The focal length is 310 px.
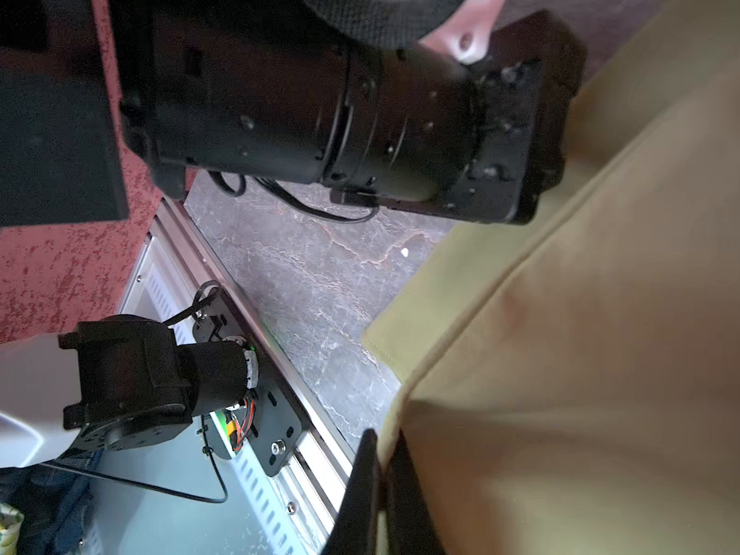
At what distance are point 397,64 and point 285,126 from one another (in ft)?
0.135

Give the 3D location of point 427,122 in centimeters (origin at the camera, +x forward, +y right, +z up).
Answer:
(10.5, 2.0, 4.9)

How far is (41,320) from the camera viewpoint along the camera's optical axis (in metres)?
0.474

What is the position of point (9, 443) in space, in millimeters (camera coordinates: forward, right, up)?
(181, -201, -87)

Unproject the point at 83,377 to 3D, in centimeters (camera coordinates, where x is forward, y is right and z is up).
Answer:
(21.5, -19.1, -6.2)

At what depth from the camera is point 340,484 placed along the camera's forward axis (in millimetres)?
267

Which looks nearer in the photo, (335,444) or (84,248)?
(335,444)

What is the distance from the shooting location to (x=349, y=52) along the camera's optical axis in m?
0.088

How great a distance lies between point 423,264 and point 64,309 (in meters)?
0.568

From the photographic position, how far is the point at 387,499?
0.231 feet

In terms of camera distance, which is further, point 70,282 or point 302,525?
point 70,282

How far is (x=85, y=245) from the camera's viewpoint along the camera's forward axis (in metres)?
0.462

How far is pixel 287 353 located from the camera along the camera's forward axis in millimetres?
313

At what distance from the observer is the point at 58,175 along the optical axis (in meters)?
0.068

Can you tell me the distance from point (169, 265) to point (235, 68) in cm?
44.9

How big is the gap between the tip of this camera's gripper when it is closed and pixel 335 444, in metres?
0.201

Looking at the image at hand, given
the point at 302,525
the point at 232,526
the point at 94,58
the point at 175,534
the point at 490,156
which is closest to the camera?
the point at 94,58

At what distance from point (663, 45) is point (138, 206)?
58.9cm

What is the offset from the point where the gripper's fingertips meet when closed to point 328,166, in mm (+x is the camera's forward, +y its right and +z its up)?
(4, -15, 82)

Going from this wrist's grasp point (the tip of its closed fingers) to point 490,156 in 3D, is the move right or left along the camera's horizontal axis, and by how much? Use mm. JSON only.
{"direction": "right", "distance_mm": 44}

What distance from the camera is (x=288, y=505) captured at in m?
0.297

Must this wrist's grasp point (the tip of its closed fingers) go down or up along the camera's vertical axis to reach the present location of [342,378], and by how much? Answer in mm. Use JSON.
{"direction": "down", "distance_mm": 33}

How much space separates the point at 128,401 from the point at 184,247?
10.21 inches

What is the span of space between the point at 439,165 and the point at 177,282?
17.07 inches

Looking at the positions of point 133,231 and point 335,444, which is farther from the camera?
point 133,231

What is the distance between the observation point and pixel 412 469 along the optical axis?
0.077m

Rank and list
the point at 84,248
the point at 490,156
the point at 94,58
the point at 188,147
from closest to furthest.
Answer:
the point at 94,58 < the point at 188,147 < the point at 490,156 < the point at 84,248
